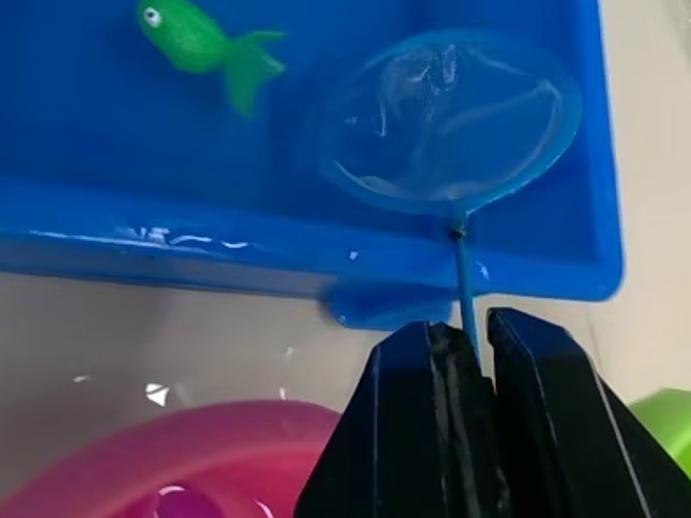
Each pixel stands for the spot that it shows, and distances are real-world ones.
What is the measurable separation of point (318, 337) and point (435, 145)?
71 mm

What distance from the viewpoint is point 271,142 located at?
20.7 cm

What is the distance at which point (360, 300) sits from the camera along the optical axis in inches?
8.05

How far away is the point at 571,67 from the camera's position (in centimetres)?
18.8

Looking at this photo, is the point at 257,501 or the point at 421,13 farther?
the point at 421,13

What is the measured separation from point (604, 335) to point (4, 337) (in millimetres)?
220

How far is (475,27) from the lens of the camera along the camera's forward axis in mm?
224

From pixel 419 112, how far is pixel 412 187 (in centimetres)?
2.4

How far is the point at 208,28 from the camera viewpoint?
0.620 feet

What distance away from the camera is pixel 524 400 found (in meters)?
0.068

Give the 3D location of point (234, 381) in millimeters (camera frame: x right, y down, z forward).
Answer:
(-31, 34, 195)

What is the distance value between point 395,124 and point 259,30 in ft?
0.187

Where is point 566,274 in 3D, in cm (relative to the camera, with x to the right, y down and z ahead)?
(5.7, 0.4, 17.3)

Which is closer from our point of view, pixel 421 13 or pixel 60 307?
pixel 60 307

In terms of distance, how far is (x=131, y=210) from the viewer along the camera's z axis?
12.2cm

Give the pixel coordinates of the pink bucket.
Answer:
(91, 473)

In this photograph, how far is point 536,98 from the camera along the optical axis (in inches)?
6.72

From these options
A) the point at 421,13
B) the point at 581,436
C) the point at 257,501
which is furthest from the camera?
the point at 421,13
